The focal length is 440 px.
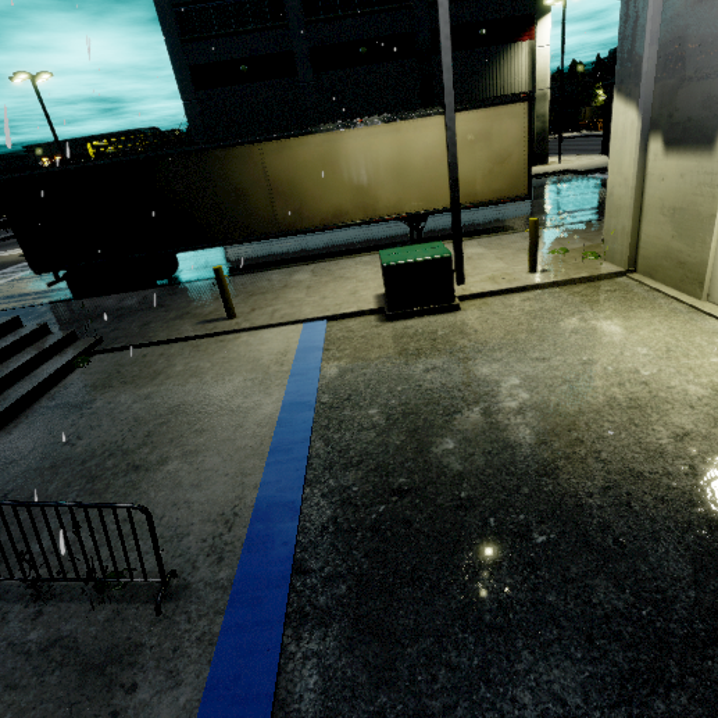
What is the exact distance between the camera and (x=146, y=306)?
1235 centimetres

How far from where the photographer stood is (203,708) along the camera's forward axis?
3.05 meters

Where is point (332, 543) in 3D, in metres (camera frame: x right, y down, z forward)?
(-0.23, 1.70, 4.14)

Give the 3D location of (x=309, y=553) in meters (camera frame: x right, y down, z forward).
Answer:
(-0.44, 1.76, 4.09)

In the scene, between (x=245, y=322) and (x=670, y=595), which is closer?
(x=670, y=595)

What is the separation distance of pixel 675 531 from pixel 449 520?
6.17ft

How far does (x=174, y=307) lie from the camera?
38.7 feet

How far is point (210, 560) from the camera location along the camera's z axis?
13.7 ft

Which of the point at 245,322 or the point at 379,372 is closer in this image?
the point at 379,372

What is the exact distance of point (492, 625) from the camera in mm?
3216

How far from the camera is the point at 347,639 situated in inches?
131

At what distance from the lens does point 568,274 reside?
30.7ft

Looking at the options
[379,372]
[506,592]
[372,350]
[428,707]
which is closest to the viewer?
[428,707]

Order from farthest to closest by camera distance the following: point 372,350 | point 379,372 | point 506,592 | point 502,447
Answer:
point 372,350 > point 379,372 > point 502,447 > point 506,592

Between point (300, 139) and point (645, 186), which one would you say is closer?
point (645, 186)

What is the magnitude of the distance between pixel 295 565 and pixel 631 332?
6.10 meters

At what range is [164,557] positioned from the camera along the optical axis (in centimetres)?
429

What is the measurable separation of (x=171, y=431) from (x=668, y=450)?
6105 mm

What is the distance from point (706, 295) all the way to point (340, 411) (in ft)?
21.4

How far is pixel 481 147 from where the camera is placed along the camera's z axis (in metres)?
12.6

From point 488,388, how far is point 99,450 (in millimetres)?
5355

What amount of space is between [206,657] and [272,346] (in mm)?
5787

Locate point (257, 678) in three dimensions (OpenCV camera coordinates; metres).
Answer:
(-0.69, 2.21, 3.15)
